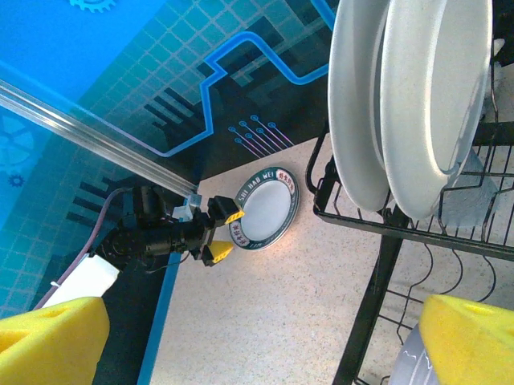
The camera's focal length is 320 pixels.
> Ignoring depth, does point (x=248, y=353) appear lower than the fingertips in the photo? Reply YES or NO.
YES
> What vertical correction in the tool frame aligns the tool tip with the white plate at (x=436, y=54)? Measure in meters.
0.066 m up
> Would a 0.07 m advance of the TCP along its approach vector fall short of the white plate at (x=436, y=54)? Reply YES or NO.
YES
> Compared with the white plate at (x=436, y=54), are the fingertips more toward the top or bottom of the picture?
bottom
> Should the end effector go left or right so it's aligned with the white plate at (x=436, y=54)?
right
